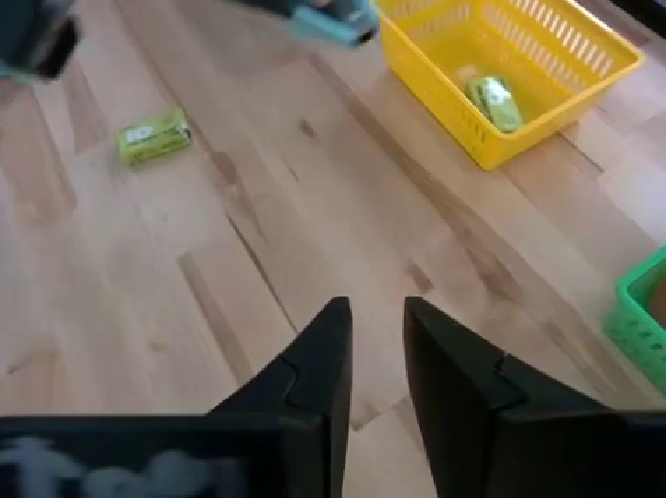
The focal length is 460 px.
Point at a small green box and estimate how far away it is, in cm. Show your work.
Pixel: (148, 140)
Edge pixels: (119, 150), (187, 125)
Size in the image = √((187 − 119)² + (150 − 125)²) = 72 px
Physical size ≈ 5.4 cm
Depth = focal length × physical size / size in the image = 460 × 5.4 / 72 = 34.5 cm
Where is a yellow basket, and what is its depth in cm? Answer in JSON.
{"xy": [531, 39], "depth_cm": 33.6}
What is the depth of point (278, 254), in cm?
29.9
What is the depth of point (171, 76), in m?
0.379
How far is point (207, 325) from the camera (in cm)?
28.2
